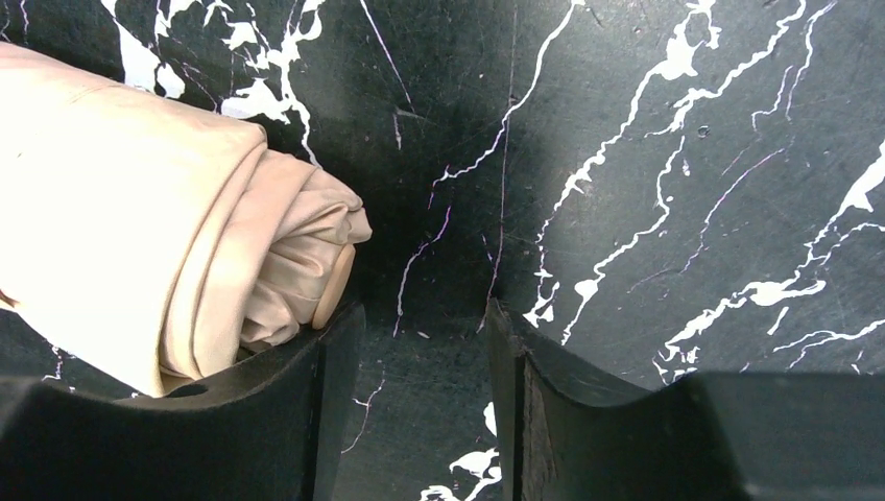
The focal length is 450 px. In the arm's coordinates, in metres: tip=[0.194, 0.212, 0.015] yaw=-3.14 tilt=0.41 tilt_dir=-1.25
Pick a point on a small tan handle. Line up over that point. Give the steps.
Small tan handle: pixel (339, 277)
Spot straight below the gripper: (421, 303)
Gap right in the picture ≈ -0.017 m
Gap up in the picture ≈ 0.024 m
Picture right, in the arm's axes = (cos(yaw), sin(yaw)) = (cos(-3.14), sin(-3.14)) = (-1.000, -0.002)
Picture up, in the arm's axes = (-sin(yaw), cos(yaw)) = (0.002, -1.000)
Move = gap right × picture right + gap up × picture up = -0.017 × (-1.000, -0.002) + 0.024 × (0.002, -1.000) = (0.017, -0.024) m
Target = tip + move = (0.194, 0.212) + (0.017, -0.024) = (0.211, 0.188) m
Distance to move = √(0.017² + (-0.024)²) = 0.029 m
Lined up already (within 0.02 m)? 0.029 ≥ 0.02, so no
